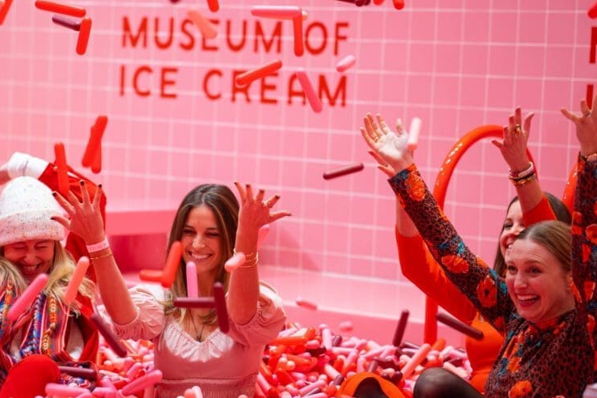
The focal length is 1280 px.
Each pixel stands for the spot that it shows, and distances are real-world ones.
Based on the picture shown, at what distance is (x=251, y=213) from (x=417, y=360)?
1.52 meters

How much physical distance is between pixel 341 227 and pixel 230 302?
3080 mm

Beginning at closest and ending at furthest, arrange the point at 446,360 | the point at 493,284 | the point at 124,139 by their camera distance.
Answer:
the point at 493,284 → the point at 446,360 → the point at 124,139

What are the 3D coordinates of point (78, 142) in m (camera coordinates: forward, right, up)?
(7.66, -1.32, 0.34)

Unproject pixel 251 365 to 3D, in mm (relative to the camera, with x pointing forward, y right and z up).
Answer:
(4084, -148, -530)

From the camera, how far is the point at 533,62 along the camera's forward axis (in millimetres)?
6357

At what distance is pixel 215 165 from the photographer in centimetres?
723

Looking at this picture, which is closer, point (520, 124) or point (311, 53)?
point (520, 124)

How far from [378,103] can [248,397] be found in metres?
2.94

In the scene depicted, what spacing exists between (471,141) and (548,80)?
130 cm

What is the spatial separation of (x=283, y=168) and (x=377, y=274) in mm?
784

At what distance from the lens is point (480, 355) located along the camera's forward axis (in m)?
4.40

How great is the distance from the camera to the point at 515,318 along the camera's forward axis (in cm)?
370

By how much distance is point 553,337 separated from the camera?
3521 millimetres

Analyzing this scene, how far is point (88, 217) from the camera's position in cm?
375

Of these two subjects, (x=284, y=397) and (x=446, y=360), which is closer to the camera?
(x=284, y=397)

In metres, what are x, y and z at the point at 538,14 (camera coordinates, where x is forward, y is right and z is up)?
(6.34, 1.17, 0.91)

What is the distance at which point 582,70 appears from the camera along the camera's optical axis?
625 cm

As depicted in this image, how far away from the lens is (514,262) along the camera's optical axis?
3575mm

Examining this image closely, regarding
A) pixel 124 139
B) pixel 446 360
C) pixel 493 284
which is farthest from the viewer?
pixel 124 139

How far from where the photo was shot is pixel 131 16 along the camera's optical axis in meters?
7.45

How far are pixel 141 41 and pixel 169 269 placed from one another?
3801 millimetres
